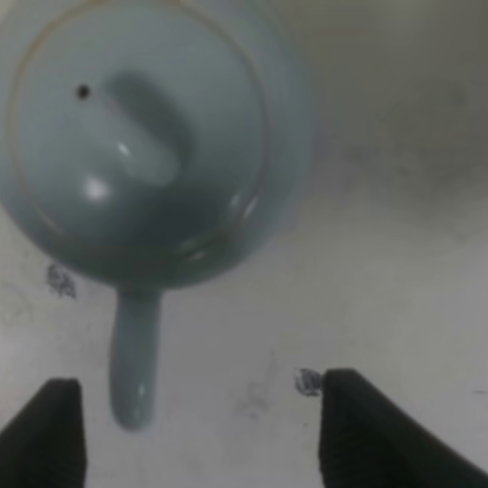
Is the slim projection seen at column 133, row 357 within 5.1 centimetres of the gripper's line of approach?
yes
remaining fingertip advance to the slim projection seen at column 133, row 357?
approximately 7.2 centimetres
